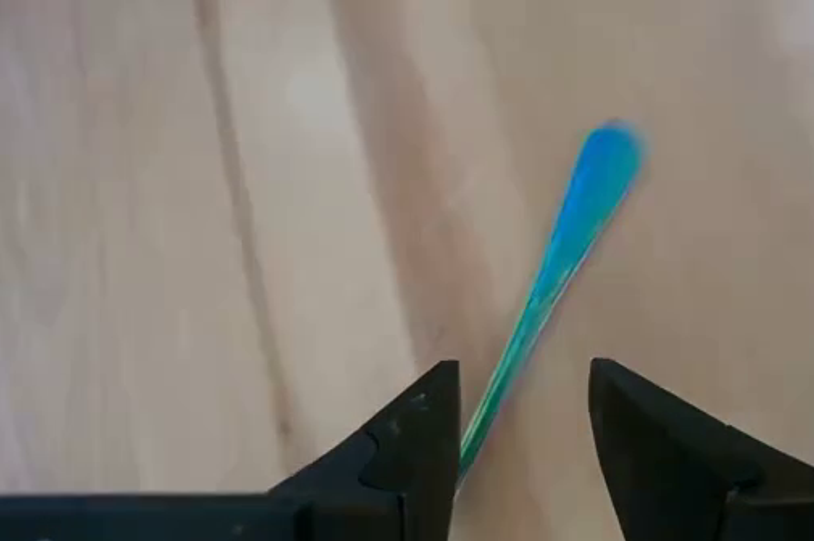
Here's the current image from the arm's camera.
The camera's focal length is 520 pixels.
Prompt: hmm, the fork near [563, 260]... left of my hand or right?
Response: Right

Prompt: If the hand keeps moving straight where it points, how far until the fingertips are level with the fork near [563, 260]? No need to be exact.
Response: ~6 cm

